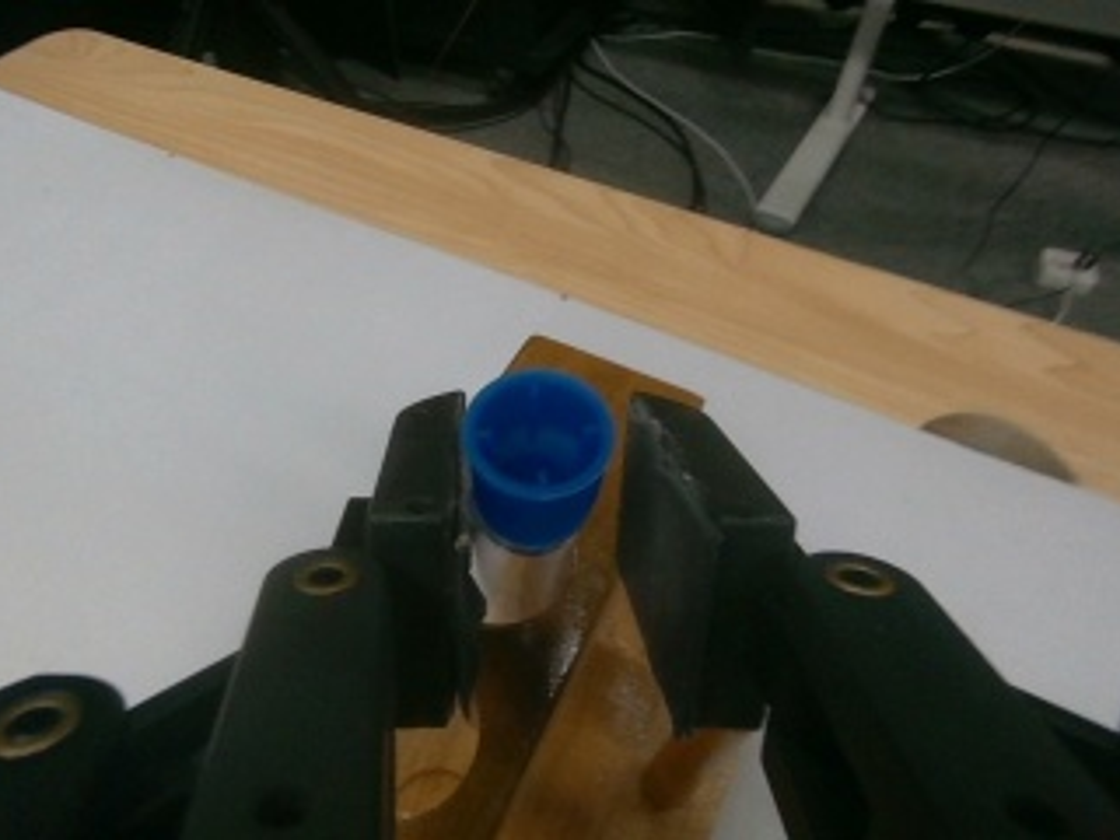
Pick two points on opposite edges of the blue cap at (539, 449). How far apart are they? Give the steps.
Real size: about 1.9 cm
Edge pixels: (539, 372), (539, 551)
Size in pixels = 551 - 372 = 179 px
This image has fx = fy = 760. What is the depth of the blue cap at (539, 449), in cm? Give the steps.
Distance = focal length * real size / size in pixels = 760 * 1.9 / 179 = 8.1 cm
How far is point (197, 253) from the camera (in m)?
0.301
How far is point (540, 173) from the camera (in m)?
0.364
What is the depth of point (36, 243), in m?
0.309
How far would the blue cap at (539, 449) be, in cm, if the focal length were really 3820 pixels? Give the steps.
Distance = focal length * real size / size in pixels = 3820 * 1.9 / 179 = 40.5 cm
